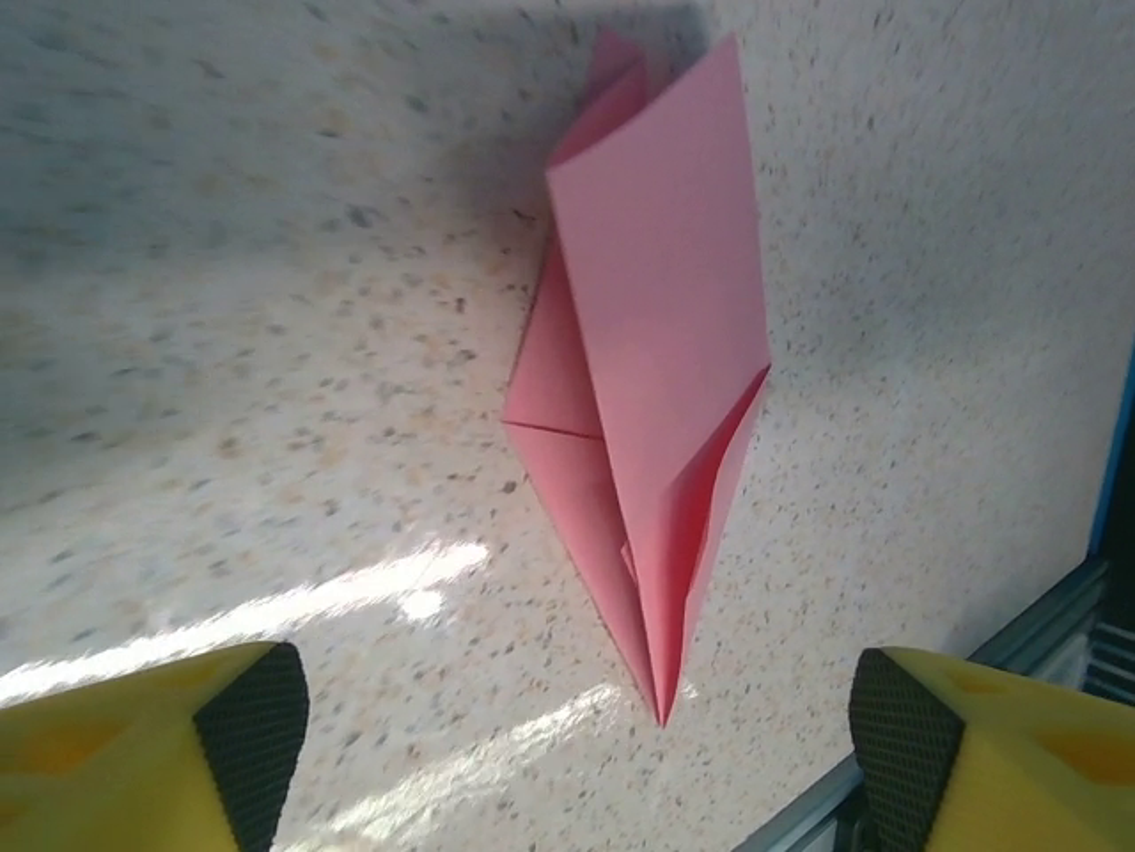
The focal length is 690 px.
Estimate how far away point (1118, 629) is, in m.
0.596
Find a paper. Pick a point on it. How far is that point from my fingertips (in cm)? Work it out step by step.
Where the fingertips would meet: pixel (576, 678), depth ≈ 9.3 cm
Paper: pixel (649, 380), depth ≈ 16.7 cm
Forward = object depth - fingertip depth = 16.7 - 9.3 = 7.4 cm
Right of the fingertips ≈ 1.9 cm
Down from the fingertips ≈ -4.5 cm
Distance = √(forward² + right² + down²) = √(7.4² + 1.9² + (-4.5)²) = 8.9 cm
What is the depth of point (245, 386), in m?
0.132
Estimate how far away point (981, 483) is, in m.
0.376
